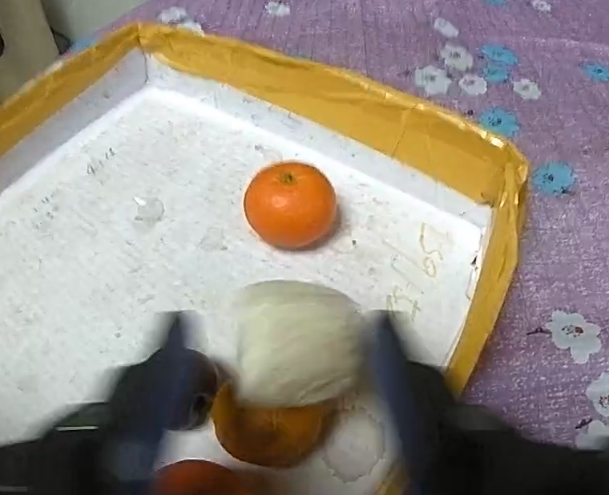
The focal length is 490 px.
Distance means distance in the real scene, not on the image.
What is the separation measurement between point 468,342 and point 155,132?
0.603ft

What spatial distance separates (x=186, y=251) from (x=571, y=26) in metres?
0.32

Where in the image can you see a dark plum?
(200, 387)

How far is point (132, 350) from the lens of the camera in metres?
0.17

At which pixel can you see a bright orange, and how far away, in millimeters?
(290, 204), 177 millimeters

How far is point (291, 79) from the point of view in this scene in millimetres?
214

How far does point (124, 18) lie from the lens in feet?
1.08

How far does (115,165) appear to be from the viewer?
22.5 cm

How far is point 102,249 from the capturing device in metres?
0.20

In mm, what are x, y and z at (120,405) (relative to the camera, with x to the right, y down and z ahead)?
(-34, 30, 85)

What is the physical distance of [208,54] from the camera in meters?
0.23

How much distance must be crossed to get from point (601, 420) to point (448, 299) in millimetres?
74

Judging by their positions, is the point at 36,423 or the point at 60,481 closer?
the point at 60,481

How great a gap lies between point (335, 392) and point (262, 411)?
0.02 metres

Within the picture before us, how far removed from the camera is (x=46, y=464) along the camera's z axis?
0.07 meters

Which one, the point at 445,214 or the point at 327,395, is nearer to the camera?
the point at 327,395

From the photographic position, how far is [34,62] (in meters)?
1.54

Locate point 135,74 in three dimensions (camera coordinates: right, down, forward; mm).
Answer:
(-96, -97, 255)

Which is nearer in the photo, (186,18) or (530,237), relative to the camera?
(530,237)
